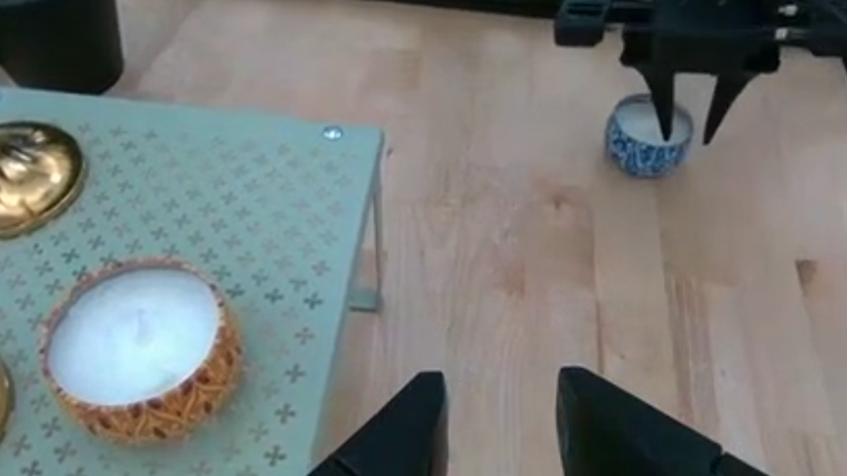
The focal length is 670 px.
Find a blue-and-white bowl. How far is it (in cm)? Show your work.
Pixel: (646, 154)
Edges: (609, 123), (686, 153)
Apparent size = sqrt((686 - 609)**2 + (153 - 123)**2) = 83 px
Actual size ~ 5.9 cm
Distance = focal length * actual size / apparent size = 670 * 5.9 / 83 = 47.6 cm
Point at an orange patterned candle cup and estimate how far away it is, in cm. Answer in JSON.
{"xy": [144, 341], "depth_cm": 21.8}
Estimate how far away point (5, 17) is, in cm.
43.7
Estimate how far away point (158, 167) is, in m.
0.304
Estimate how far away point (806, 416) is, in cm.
39.6
